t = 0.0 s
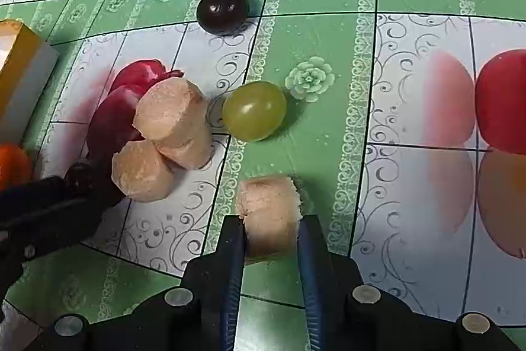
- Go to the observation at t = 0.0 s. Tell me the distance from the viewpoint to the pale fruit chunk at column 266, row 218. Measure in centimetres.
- around 11.5 cm
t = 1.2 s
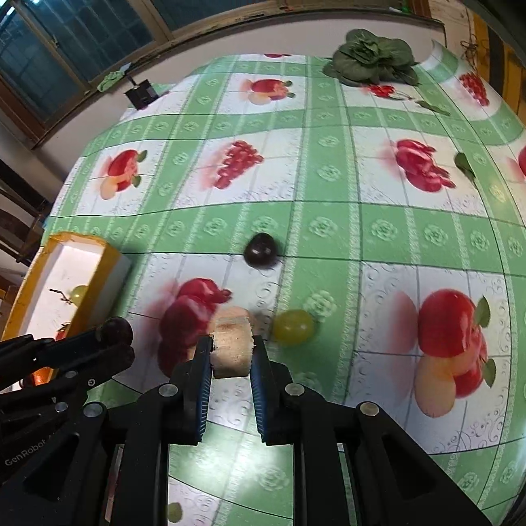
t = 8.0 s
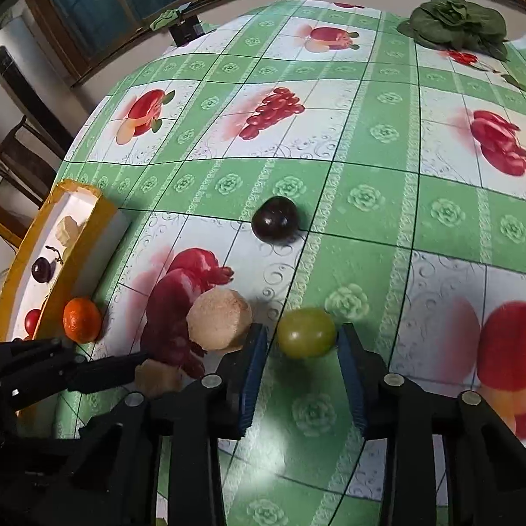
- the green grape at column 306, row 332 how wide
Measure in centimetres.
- around 2.8 cm
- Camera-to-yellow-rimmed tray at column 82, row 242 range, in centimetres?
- around 15.5 cm
